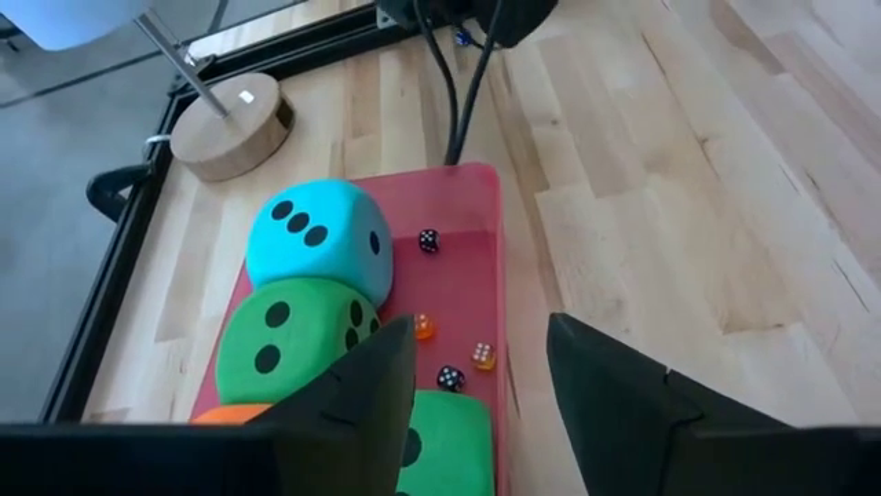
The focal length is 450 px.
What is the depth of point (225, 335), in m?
0.269
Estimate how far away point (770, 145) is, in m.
0.329
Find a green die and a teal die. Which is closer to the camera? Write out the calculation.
Green die: pixel (304, 318), depth ≈ 25.9 cm
Teal die: pixel (320, 232), depth ≈ 29.0 cm
Comparison: 25.9 < 29.0
Closer: green die
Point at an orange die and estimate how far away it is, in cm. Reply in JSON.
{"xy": [485, 352], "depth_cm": 29.8}
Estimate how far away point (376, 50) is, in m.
0.541
